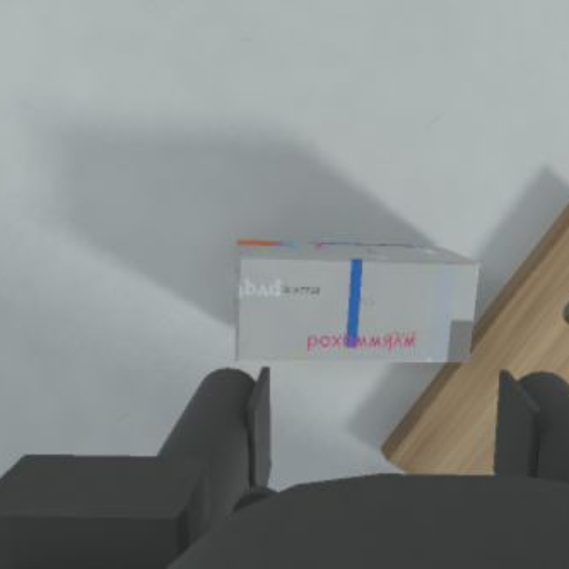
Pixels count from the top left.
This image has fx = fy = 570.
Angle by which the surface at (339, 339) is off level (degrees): 0°
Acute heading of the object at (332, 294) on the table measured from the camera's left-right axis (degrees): 2°
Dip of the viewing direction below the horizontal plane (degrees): 77°
